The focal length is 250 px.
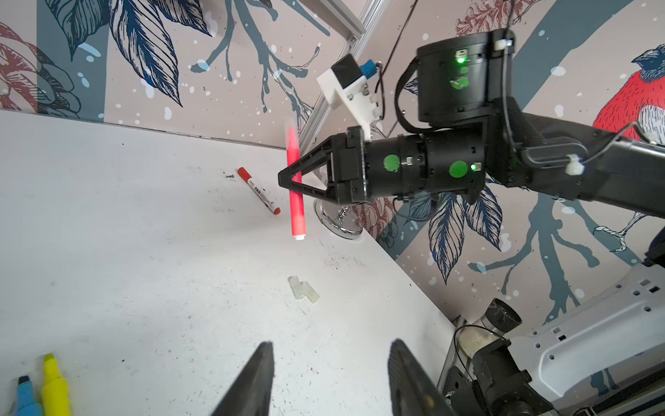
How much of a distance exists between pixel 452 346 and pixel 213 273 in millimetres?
528

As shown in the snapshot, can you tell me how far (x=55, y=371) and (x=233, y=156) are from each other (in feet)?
1.648

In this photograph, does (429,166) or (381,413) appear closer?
(429,166)

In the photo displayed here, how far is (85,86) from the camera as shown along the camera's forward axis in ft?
1.486

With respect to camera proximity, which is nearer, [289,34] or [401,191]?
[401,191]

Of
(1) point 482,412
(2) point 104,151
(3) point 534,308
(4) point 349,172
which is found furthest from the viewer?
(3) point 534,308

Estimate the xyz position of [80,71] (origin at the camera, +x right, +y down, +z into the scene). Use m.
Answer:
(-0.445, -0.226, 0.438)

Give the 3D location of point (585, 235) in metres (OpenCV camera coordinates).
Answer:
(0.533, 0.054, 0.535)

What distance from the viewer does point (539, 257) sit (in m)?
0.583

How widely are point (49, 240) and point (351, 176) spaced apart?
0.350m

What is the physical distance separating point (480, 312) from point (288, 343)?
0.552 metres

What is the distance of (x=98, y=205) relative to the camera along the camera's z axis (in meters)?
0.347

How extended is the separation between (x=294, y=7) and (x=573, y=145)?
0.661m

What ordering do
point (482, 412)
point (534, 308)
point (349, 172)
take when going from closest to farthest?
1. point (349, 172)
2. point (482, 412)
3. point (534, 308)

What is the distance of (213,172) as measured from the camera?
21.42 inches

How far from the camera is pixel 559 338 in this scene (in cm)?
32.3

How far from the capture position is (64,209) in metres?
0.317

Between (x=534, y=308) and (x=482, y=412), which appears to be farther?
(x=534, y=308)

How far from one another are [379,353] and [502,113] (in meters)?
0.387

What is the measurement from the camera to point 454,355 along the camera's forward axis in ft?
1.798

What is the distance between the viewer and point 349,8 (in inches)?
27.97

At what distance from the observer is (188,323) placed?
30.3 centimetres

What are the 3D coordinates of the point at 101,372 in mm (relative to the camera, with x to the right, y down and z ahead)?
(-215, 142, 231)
